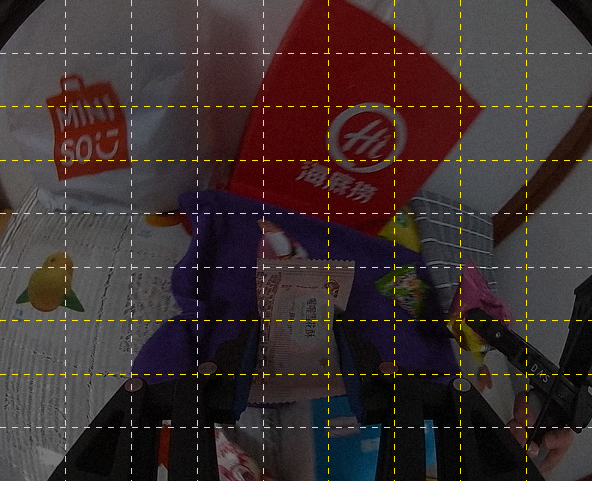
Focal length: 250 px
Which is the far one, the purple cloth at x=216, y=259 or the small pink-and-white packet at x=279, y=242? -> The purple cloth
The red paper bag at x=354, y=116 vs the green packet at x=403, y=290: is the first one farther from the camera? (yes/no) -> No
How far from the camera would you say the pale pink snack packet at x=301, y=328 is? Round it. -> About 10 cm
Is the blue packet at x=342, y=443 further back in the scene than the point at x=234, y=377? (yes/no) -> Yes
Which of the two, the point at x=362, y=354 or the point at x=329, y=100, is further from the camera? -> The point at x=329, y=100
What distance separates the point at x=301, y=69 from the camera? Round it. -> About 18 cm
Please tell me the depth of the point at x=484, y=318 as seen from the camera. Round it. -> About 17 cm
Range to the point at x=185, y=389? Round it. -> About 6 cm
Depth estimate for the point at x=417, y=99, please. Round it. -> About 20 cm
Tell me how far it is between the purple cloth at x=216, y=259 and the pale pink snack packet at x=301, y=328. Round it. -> About 17 cm
